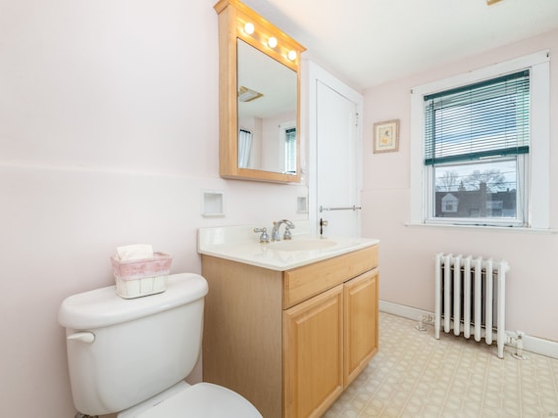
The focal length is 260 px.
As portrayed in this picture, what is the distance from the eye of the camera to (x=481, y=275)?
6.05 ft

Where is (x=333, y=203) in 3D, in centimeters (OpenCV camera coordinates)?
(49, -5, 228)

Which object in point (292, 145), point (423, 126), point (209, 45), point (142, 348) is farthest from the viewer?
point (423, 126)

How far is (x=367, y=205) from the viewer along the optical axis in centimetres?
260

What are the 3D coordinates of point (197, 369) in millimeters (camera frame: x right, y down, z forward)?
(-419, 833, 1343)

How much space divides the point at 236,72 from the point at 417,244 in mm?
2052

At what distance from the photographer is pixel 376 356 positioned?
1.80 m

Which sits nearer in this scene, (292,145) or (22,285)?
(22,285)

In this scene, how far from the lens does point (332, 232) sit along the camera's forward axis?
227 cm

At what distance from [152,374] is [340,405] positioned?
1034mm

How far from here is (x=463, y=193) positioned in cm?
214

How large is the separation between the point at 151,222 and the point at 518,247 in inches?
96.4

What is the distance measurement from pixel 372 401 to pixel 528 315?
1.39 m

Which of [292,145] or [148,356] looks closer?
[148,356]

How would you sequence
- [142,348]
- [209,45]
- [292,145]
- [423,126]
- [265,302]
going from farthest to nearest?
1. [423,126]
2. [292,145]
3. [209,45]
4. [265,302]
5. [142,348]

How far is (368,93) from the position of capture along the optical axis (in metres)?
2.61

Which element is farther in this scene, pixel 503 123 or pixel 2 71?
pixel 503 123

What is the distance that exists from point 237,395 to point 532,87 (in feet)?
8.56

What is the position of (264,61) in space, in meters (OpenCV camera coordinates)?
(-0.09, -0.89, 1.54)

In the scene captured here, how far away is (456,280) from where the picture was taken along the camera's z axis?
193cm

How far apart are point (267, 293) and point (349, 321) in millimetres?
601

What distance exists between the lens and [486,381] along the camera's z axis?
4.96ft

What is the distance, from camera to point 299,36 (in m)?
1.83
